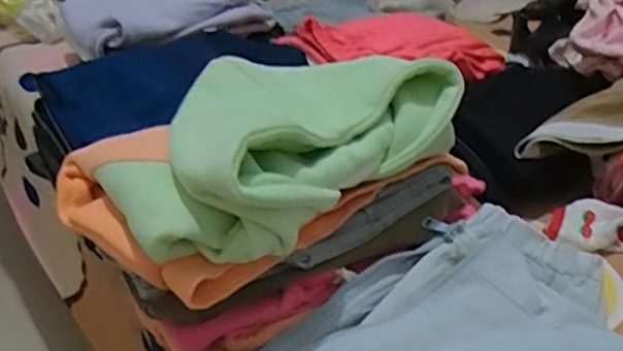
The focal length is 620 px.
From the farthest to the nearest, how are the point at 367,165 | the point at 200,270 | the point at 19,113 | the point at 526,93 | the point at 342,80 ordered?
the point at 19,113 > the point at 526,93 > the point at 342,80 > the point at 367,165 > the point at 200,270

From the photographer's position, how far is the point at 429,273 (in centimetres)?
51.9

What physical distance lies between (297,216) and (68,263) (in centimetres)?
98.5

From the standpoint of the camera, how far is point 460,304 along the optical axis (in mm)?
477

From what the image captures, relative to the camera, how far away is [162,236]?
413 mm

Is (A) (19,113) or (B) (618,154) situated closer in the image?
(B) (618,154)

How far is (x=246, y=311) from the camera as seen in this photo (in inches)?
19.27

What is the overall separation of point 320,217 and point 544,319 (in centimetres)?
18.9

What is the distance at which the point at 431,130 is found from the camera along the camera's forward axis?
0.521 meters

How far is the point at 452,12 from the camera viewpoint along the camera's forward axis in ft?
4.106

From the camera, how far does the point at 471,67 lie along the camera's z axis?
2.749ft

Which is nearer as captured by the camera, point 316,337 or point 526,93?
point 316,337

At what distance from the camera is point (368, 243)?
1.749 feet

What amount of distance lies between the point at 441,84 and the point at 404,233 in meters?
0.136

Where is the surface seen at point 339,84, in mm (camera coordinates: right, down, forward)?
(26, -85, 575)

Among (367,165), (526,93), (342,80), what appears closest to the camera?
(367,165)

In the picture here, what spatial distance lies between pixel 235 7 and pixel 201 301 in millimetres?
583

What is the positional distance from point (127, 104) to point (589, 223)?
0.562 meters

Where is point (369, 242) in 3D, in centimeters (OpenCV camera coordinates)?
(5.0, 5.7, 53.3)

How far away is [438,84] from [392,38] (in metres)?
0.403

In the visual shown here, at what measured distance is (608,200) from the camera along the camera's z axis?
2.118 feet

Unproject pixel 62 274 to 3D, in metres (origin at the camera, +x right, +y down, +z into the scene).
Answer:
(-0.520, 0.206, 1.293)

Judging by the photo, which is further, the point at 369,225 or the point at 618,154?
the point at 618,154
